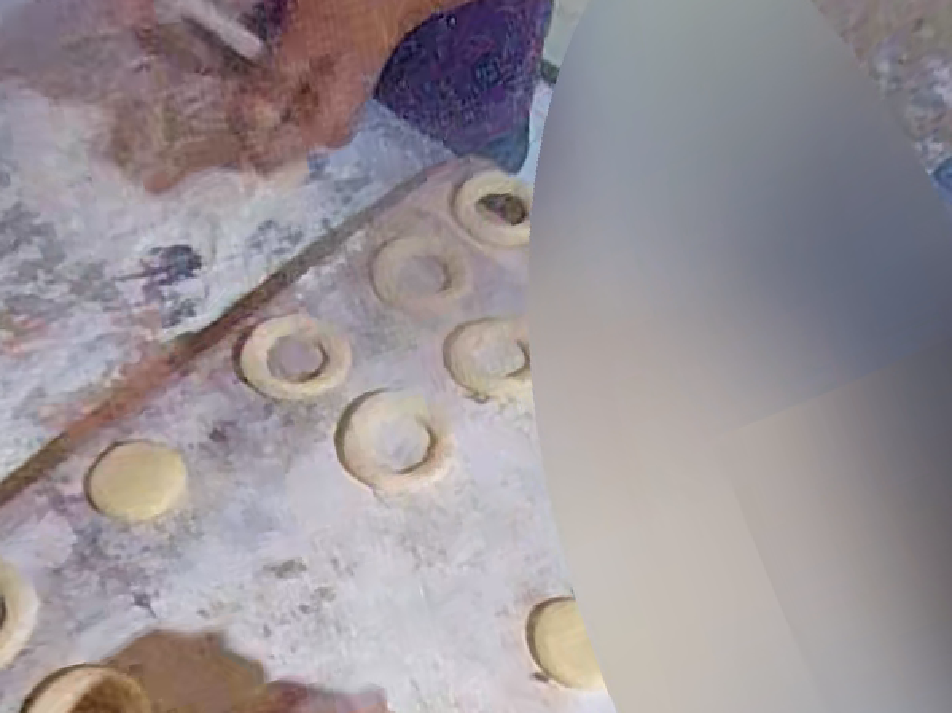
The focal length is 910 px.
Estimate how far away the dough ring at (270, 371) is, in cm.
55.1
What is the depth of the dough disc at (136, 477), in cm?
50.0
